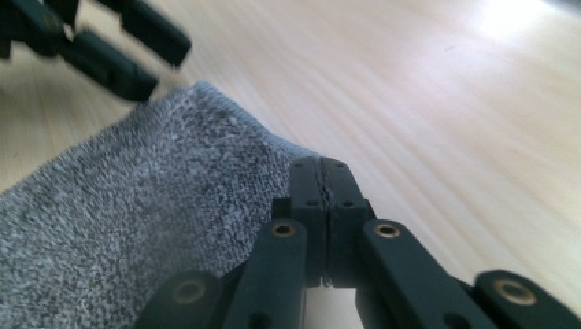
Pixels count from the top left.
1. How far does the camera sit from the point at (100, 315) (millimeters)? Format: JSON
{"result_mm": 97}
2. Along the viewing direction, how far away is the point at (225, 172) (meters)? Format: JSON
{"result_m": 0.145}
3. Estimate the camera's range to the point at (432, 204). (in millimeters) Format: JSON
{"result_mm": 150}
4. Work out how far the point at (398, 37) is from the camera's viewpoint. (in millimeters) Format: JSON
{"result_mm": 233}
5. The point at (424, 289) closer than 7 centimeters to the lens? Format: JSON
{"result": true}
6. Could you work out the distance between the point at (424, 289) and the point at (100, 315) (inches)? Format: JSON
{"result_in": 4.0}
